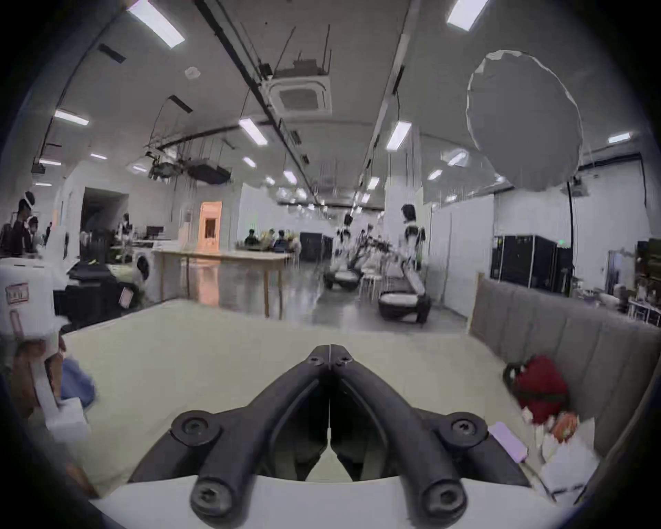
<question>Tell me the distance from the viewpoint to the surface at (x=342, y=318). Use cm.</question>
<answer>247.6</answer>
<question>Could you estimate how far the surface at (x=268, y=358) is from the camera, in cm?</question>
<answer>68.8</answer>
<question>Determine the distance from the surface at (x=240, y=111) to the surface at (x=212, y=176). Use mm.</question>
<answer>2510</answer>
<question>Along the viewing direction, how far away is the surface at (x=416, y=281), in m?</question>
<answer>2.409</answer>
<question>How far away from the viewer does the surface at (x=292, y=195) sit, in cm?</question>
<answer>900.9</answer>
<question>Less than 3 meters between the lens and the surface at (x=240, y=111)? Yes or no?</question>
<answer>No</answer>
